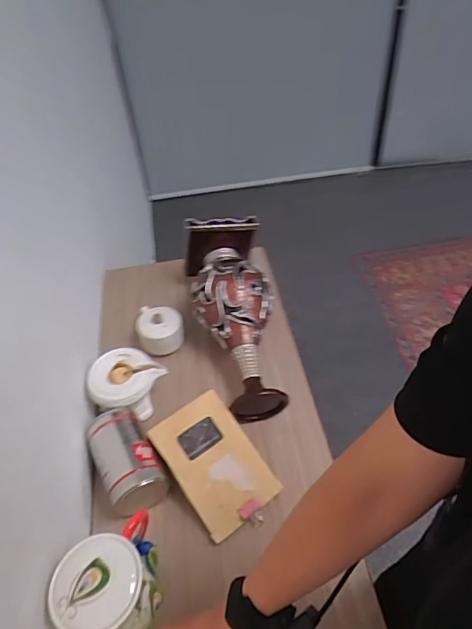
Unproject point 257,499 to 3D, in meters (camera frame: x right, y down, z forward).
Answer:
(0.033, 0.285, 0.702)

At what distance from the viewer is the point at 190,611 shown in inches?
24.14

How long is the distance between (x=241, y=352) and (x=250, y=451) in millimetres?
172

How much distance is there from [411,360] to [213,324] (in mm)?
1075

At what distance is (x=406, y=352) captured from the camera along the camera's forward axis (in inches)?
65.54

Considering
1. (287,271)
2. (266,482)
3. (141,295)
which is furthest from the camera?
(287,271)

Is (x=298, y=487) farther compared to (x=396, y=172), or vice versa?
(x=396, y=172)

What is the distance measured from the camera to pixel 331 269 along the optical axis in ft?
6.342

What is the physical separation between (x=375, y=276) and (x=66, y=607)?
1691 mm

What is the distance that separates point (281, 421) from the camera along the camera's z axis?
90.0cm

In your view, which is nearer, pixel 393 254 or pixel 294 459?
pixel 294 459

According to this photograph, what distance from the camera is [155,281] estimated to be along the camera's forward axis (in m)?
1.063

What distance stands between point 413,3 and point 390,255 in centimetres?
92.5

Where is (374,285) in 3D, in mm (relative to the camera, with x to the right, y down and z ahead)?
(577, -119, 1902)

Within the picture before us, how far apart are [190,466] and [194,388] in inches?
8.19

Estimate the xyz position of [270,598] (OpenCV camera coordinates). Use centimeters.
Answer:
(3.3, 26.9, 43.4)

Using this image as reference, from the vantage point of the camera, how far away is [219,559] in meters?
0.657

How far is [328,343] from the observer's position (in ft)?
5.590

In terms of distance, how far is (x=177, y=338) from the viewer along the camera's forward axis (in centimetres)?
88.6

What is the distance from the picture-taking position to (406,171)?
2298mm

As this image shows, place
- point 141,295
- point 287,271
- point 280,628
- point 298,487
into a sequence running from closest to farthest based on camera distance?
point 280,628
point 298,487
point 141,295
point 287,271

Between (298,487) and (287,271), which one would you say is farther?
(287,271)

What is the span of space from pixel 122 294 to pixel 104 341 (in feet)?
0.547
